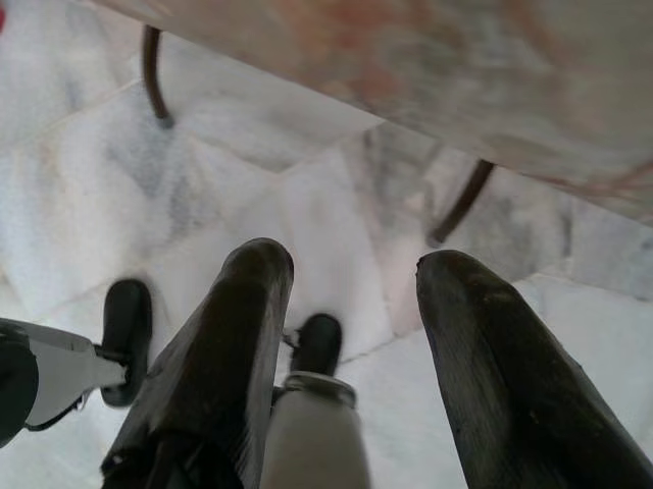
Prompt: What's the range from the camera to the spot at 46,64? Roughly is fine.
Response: 71 cm

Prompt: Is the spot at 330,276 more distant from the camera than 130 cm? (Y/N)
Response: N

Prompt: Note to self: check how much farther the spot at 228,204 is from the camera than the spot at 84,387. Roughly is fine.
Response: 20 cm

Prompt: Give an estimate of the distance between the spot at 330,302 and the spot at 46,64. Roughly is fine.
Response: 64 cm

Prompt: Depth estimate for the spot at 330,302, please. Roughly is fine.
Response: 66 cm

